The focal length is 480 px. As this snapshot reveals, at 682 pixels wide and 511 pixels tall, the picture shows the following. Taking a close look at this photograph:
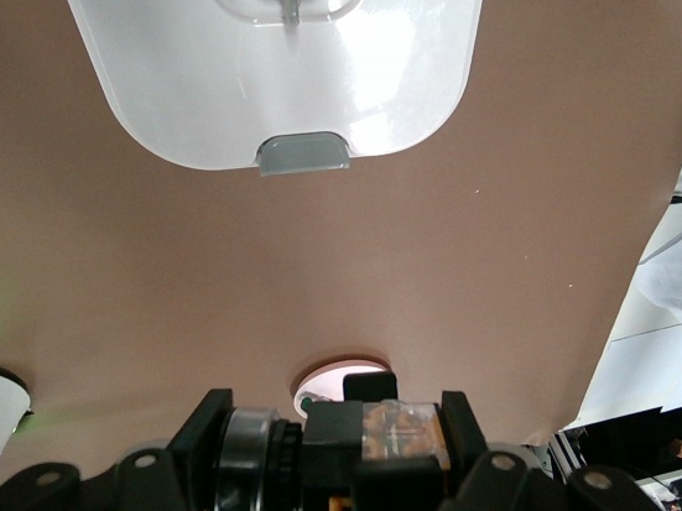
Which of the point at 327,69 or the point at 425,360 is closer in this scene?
the point at 327,69

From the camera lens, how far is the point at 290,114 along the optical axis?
1.055 feet

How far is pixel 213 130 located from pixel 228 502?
0.826ft

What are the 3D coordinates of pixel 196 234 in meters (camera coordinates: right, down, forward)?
(-0.171, -0.025, 0.579)

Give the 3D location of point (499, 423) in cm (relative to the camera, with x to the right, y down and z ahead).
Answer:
(36.9, 39.1, 110.1)

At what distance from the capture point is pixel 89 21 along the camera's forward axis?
10.63 inches

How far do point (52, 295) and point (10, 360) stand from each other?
0.15 metres

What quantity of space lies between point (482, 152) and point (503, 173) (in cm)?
4.9

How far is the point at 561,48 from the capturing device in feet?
1.58

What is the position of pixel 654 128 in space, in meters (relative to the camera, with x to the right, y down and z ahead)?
(0.392, -0.160, 0.573)

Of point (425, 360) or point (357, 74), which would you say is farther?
point (425, 360)

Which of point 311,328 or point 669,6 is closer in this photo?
point 669,6

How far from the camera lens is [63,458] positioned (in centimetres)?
88.1

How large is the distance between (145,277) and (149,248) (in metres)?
0.05

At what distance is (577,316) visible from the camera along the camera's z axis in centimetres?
84.2

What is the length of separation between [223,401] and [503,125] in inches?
19.17

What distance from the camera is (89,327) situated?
66.0 centimetres

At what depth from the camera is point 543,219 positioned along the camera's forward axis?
0.66 metres

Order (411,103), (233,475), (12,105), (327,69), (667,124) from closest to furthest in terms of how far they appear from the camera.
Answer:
(233,475) < (327,69) < (411,103) < (12,105) < (667,124)

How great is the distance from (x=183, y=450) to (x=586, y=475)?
0.10m

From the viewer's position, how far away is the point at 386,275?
682 mm

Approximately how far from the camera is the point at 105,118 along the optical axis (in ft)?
1.52

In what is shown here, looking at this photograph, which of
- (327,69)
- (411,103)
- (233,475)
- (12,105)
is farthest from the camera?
(12,105)
